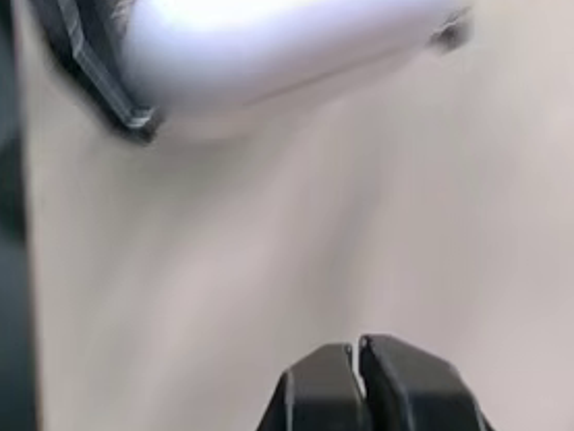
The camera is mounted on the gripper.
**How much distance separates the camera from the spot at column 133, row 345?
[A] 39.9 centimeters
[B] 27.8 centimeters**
[B] 27.8 centimeters

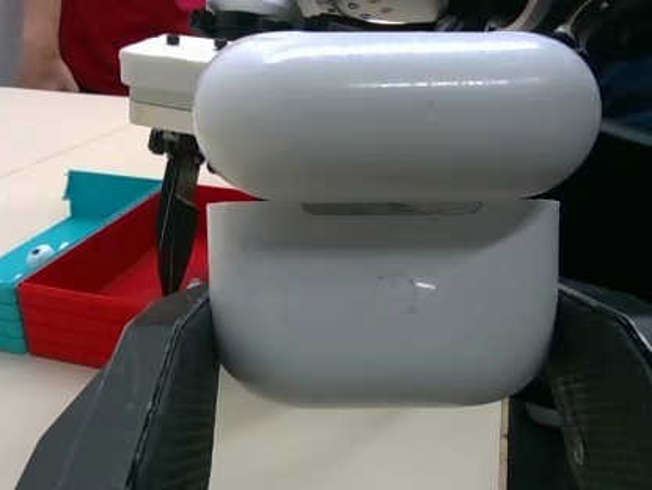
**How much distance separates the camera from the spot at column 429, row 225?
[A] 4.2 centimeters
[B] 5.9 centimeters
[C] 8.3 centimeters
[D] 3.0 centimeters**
[C] 8.3 centimeters

